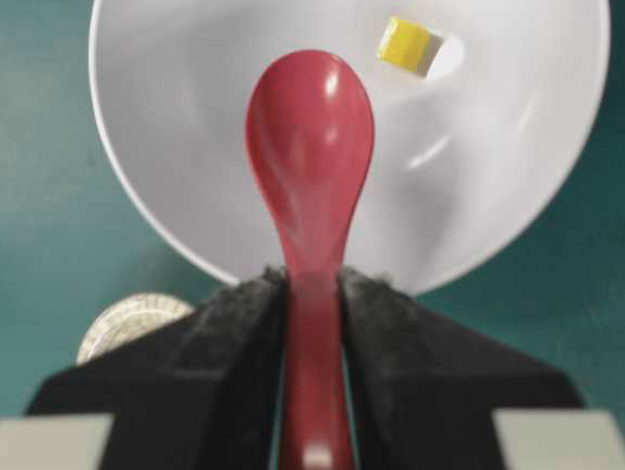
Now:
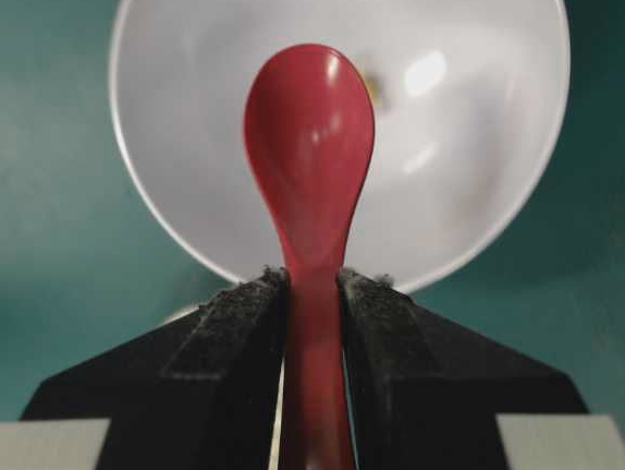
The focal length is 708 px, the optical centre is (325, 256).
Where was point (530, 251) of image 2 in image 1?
[519, 286]
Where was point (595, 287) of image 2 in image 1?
[582, 334]
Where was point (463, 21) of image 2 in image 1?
[483, 29]
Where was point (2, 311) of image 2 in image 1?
out of view
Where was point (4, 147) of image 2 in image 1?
out of view
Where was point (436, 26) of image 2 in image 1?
[454, 32]
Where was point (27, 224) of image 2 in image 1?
out of view
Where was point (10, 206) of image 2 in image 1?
out of view
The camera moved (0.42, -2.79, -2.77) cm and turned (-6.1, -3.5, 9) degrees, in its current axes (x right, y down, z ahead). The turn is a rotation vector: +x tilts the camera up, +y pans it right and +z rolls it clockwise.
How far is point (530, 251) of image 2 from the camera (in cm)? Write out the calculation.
Match in image 1: (519, 286)
Lens distortion: small
With the camera's turn undone = (519, 286) rotated by (6.1, 3.5, -9) degrees = (563, 176)
Disparity in y = 176 - 251 = -75 px
Pixels from centre = 176 - 256 = -80 px
Depth = (focal length * move down - pixels from centre * move ahead) / disparity = (708 * (-2.79) - (-80) * (-2.77)) / (-75) = (-1975.32 - 221.6) / (-75) = -2196.92 / (-75) = 29.3 cm
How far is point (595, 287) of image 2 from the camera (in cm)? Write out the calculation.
Match in image 1: (582, 334)
Lens distortion: small
With the camera's turn undone = (582, 334) rotated by (6.1, 3.5, -9) degrees = (634, 214)
Disparity in y = 214 - 287 = -73 px
Pixels from centre = 214 - 256 = -42 px
Depth = (focal length * move down - pixels from centre * move ahead) / disparity = (708 * (-2.79) - (-42) * (-2.77)) / (-73) = (-1975.32 - 116.34) / (-73) = -2091.66 / (-73) = 28.7 cm
